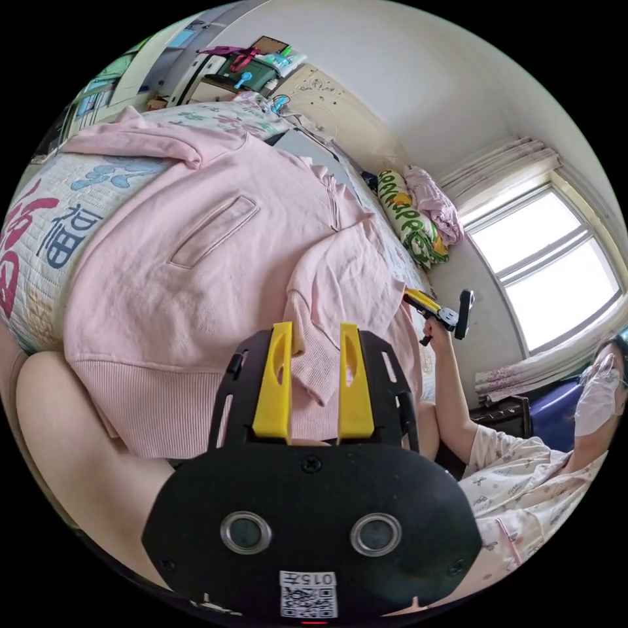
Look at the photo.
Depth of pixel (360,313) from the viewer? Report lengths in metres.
roughly 0.520 metres
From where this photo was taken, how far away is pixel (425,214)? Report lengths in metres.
roughly 1.726 metres
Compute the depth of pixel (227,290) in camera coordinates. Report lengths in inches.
roughly 10.5 inches
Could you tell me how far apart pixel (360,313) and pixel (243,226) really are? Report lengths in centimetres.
roughly 37.7 centimetres
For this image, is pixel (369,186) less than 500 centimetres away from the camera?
yes
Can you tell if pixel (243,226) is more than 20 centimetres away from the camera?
yes
